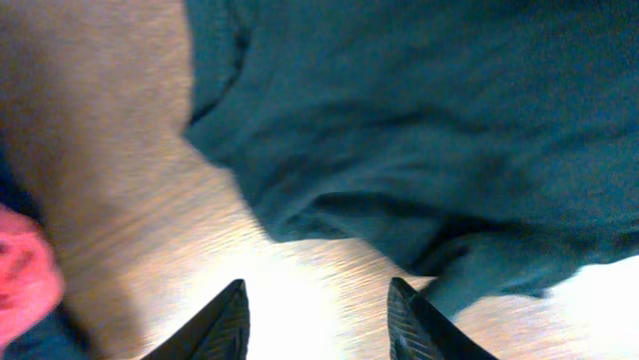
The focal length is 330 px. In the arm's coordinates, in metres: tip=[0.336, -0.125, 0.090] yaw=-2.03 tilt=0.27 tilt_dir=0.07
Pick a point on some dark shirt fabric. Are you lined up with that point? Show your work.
Dark shirt fabric: at (417, 125)
Going straight down, the gripper lands at: (342, 201)
Gap right in the image ≈ 0.040 m
Gap up in the image ≈ 0.045 m
Image right, in the arm's axes = (cos(yaw), sin(yaw)) = (cos(-2.03), sin(-2.03)) = (-0.443, -0.896)
Image up, in the arm's axes = (-sin(yaw), cos(yaw)) = (0.896, -0.443)
Move = gap right × image right + gap up × image up = 0.040 × (-0.443, -0.896) + 0.045 × (0.896, -0.443) = (0.023, -0.056) m
Goal = tip + move = (0.336, -0.125) + (0.023, -0.056) = (0.359, -0.181) m
Length of the move = √(0.023² + (-0.056)²) = 0.061 m
Lined up (within 0.02 m)? 0.061 ≥ 0.02, so no
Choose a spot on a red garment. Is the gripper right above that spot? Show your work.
Red garment: at (32, 284)
Going straight down, the gripper lands at: (342, 201)
Gap right in the image ≈ -0.182 m
Gap up in the image ≈ -0.050 m
Image right, in the arm's axes = (cos(yaw), sin(yaw)) = (cos(-2.03), sin(-2.03)) = (-0.443, -0.896)
Image up, in the arm's axes = (-sin(yaw), cos(yaw)) = (0.896, -0.443)
Move = gap right × image right + gap up × image up = -0.182 × (-0.443, -0.896) + (-0.050) × (0.896, -0.443) = (0.036, 0.185) m
Goal = tip + move = (0.336, -0.125) + (0.036, 0.185) = (0.372, 0.060) m
Length of the move = √(0.036² + 0.185²) = 0.188 m
Lined up (within 0.02 m)? 0.188 ≥ 0.02, so no
